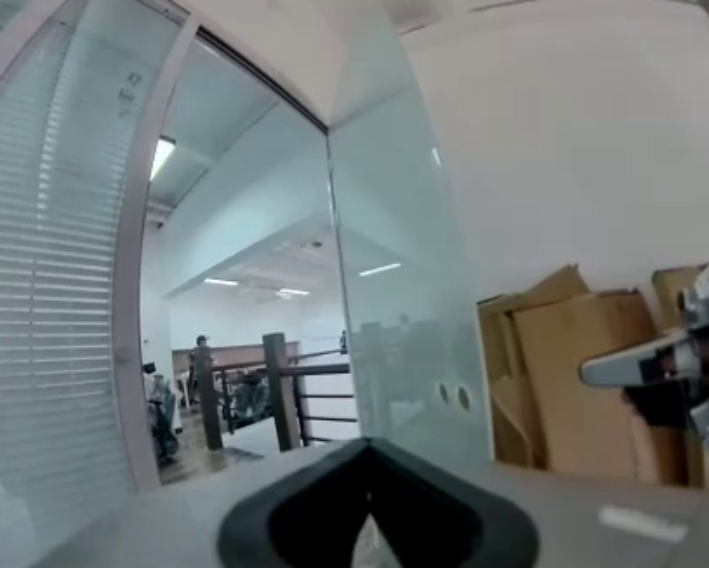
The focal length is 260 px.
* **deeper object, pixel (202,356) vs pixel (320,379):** Pixel (202,356).
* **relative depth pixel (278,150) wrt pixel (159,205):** -0.7 m.
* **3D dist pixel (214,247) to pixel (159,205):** 1.4 m.
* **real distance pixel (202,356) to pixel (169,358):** 0.7 m.
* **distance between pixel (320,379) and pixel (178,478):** 1.5 m.
